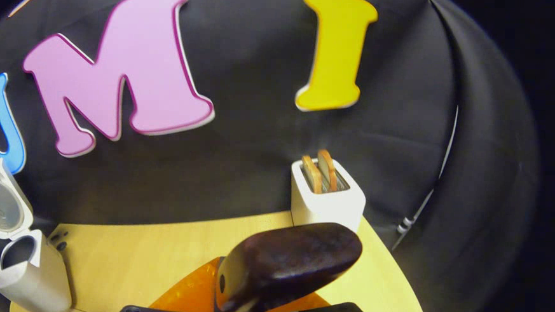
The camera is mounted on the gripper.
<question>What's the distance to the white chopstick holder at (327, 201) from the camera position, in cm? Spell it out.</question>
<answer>Thirty-seven centimetres</answer>
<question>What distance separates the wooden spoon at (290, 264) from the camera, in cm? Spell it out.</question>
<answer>Five centimetres</answer>
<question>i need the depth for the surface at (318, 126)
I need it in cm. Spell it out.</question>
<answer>Forty-six centimetres</answer>
